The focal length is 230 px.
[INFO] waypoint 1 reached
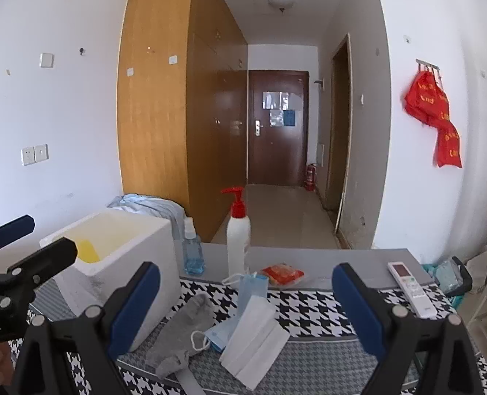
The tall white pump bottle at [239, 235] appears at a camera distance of 39cm.
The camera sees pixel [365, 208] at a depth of 146cm.
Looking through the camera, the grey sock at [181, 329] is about 31cm away.
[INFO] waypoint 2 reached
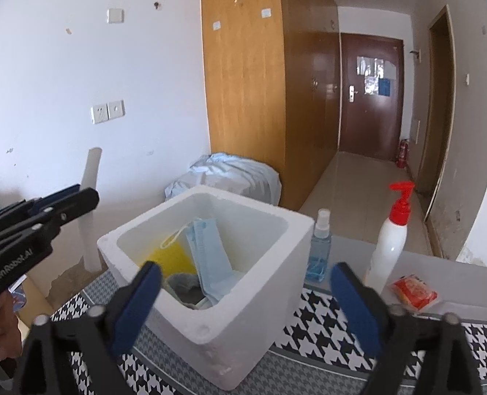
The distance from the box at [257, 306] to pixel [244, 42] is 142cm.
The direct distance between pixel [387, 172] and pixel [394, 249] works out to 307cm.
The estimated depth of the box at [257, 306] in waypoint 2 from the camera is 16cm.
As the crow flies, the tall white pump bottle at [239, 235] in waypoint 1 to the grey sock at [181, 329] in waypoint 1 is 19cm.
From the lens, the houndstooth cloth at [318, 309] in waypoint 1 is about 35cm away.
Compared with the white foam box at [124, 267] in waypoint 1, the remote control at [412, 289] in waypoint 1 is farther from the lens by 9cm.
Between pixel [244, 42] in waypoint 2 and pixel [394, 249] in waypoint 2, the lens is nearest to pixel [394, 249] in waypoint 2.
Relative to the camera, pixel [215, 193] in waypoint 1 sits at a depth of 217cm.
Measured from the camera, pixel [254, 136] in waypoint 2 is 141cm away.
